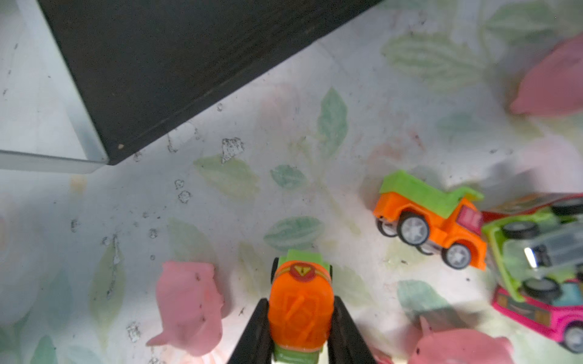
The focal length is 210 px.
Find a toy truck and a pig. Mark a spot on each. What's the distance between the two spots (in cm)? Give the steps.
Toy truck: pixel (420, 214), depth ~ 9.2 cm
Pig: pixel (189, 298), depth ~ 10.1 cm
Offset in the image plane ~ 11.6 cm
Depth offset = 10.1 - 9.2 = 0.9 cm
Distance = sqrt(offset in the image plane**2 + depth offset**2) = sqrt(11.6**2 + 0.9**2) = 11.6 cm
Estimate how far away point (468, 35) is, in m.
0.111
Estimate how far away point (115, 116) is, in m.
0.123
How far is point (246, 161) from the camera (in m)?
0.125
